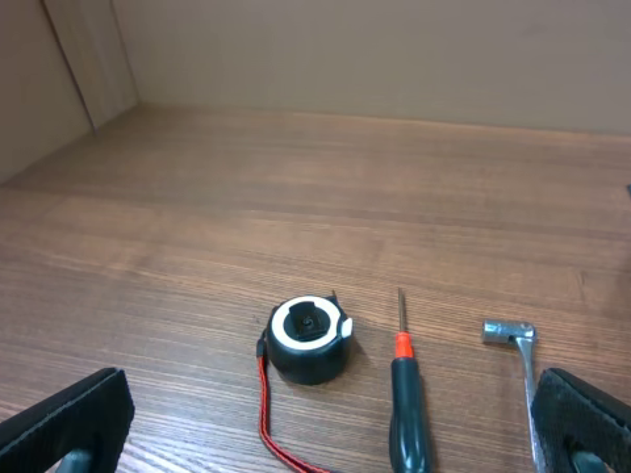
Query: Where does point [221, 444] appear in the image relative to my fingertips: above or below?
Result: Below
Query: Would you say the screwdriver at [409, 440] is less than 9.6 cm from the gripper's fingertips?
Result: No
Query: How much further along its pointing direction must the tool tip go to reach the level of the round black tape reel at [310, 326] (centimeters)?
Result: About 15.0 cm
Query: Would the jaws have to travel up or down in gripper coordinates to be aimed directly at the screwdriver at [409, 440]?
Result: Down
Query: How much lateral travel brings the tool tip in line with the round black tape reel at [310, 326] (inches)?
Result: Left by 0.6 in
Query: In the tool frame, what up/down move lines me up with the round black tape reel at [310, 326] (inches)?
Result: Down by 3.9 in
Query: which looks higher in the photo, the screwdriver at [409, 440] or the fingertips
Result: The fingertips
